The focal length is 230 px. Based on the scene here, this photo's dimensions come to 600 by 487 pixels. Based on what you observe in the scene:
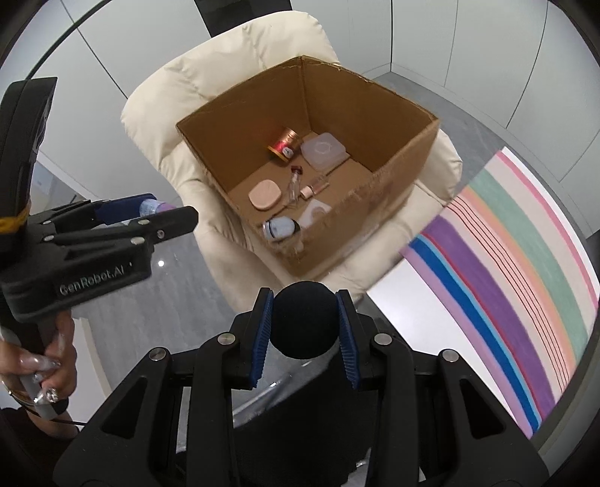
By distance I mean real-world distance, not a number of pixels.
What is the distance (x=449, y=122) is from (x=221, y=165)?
1.348 m

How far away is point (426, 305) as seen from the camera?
32.8 cm

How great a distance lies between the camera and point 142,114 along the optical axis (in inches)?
13.49

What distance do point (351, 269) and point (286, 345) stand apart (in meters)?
0.331

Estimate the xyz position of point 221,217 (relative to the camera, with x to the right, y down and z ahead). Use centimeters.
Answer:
(-14.4, -3.7, 40.4)

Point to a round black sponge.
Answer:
(305, 318)

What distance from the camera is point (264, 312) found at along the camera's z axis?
9.4cm

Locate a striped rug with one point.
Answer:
(525,270)

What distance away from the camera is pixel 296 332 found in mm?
111

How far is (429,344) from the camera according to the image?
0.302 metres

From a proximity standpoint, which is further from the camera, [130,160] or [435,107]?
[435,107]

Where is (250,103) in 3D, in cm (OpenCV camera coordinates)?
(-9.7, -26.1, 38.7)

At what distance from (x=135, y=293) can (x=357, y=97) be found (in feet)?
4.238

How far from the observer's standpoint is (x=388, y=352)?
66 millimetres

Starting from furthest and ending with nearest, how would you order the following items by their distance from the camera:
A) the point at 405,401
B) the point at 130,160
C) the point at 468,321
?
the point at 130,160
the point at 468,321
the point at 405,401

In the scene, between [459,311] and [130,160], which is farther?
[130,160]

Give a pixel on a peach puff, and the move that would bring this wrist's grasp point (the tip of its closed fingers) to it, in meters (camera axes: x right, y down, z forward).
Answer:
(264, 194), offset (-0.076, -0.129, 0.352)

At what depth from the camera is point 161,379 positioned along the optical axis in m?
0.051

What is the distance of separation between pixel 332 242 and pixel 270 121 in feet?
1.057

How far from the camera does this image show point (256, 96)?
0.383 metres
